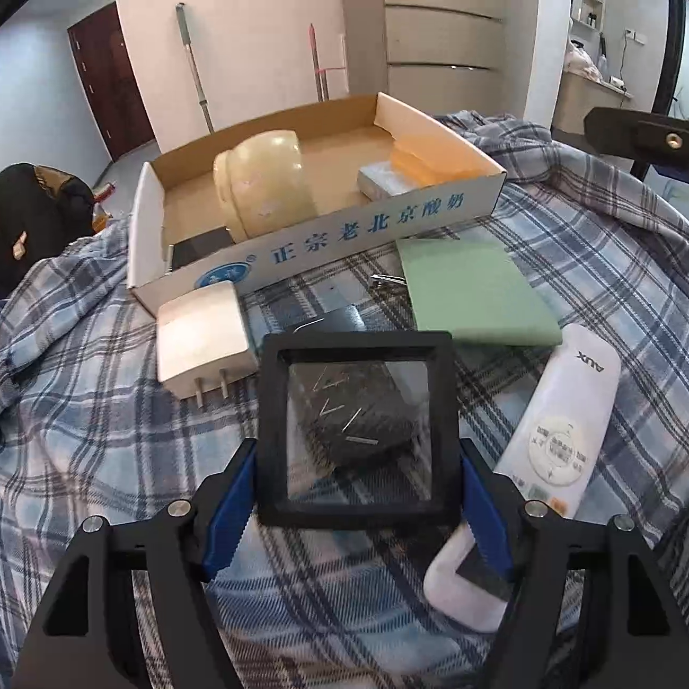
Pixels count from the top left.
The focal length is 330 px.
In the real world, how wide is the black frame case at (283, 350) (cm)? That'd be about 6.5 cm.
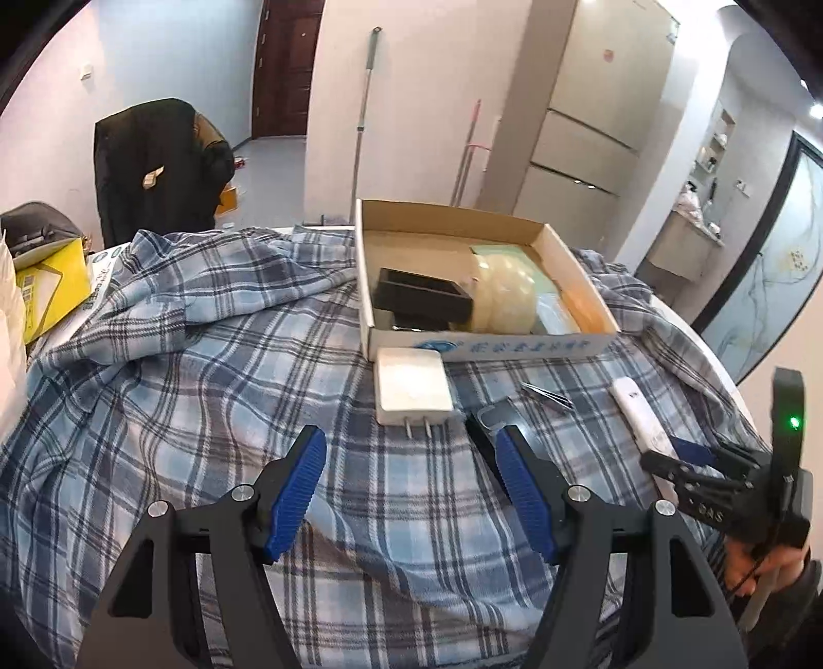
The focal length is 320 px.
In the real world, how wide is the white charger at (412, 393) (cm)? That'd be about 4.8 cm.
